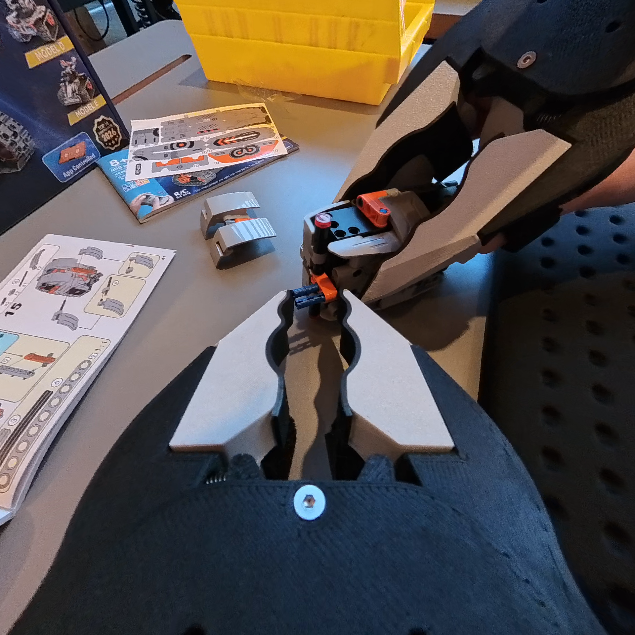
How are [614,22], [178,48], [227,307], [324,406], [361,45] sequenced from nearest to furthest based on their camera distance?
[614,22] < [324,406] < [227,307] < [361,45] < [178,48]

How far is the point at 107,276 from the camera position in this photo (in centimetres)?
21.4

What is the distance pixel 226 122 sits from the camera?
1.081 ft

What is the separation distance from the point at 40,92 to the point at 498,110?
1.171 feet

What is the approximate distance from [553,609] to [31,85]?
1.349 ft

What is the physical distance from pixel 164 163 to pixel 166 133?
0.223 feet

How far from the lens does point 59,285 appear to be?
8.28 inches

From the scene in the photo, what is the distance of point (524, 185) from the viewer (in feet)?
0.34

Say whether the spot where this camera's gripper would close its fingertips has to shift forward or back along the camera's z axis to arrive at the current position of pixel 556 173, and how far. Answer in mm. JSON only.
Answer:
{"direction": "back", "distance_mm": 54}

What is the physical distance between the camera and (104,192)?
272mm

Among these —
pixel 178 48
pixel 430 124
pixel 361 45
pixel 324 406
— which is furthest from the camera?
pixel 178 48

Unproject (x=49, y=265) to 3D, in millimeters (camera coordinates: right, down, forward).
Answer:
(-223, -43, 221)

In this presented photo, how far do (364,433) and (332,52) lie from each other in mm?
419

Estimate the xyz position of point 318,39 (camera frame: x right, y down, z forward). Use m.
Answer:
(0.001, -0.320, 0.307)

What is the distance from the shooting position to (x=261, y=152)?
29.4 centimetres

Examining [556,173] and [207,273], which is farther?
[207,273]

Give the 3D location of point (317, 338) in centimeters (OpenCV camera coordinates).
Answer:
(0.0, 1.5, 18.4)

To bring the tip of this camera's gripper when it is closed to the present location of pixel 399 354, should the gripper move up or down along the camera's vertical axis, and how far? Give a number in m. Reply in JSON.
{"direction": "down", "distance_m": 0.027}

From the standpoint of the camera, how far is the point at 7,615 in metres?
0.12

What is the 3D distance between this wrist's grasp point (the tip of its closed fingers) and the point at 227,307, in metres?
0.08

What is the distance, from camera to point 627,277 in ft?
0.58

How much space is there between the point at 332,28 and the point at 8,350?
42.5 cm

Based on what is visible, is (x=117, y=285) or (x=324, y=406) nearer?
(x=324, y=406)

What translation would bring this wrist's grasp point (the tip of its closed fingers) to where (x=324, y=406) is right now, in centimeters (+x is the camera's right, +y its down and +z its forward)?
(0.5, 6.9, 0.9)

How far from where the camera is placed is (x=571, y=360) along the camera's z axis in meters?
0.15

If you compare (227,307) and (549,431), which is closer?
(549,431)

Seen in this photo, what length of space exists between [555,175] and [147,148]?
374 millimetres
